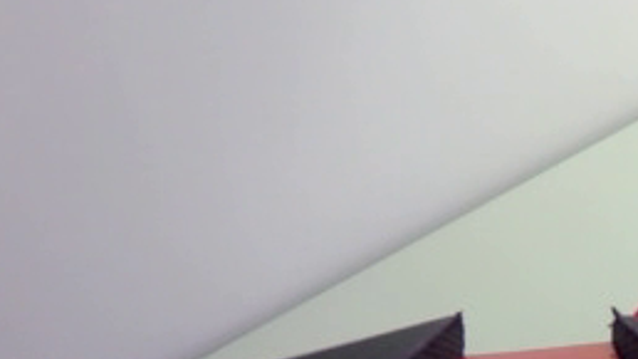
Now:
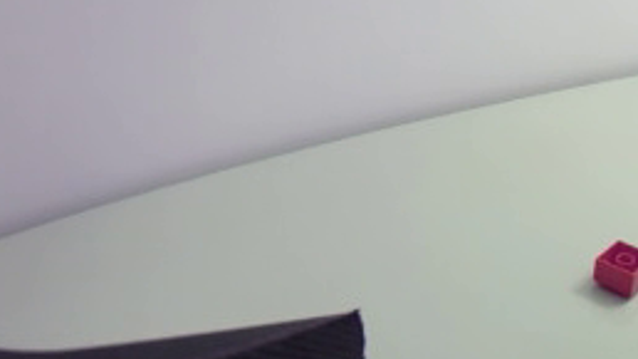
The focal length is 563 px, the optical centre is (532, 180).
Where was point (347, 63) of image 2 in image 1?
[388, 174]
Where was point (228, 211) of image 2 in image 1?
[313, 337]
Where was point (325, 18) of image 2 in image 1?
[356, 141]
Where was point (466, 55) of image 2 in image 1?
[497, 134]
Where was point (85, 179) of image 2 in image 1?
[180, 335]
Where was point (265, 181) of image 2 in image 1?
[342, 302]
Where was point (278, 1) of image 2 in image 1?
[308, 138]
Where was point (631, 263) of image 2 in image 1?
out of view
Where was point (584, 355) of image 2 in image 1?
out of view
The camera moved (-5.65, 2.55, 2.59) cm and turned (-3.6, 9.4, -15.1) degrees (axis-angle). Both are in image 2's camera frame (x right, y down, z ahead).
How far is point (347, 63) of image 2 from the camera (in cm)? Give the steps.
Same point in image 1: (388, 174)
Lens distortion: too large to triangulate
Estimated depth ≈ 59.7 cm
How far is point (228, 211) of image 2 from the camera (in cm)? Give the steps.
Same point in image 1: (313, 337)
Lens distortion: too large to triangulate
Estimated depth ≈ 46.6 cm
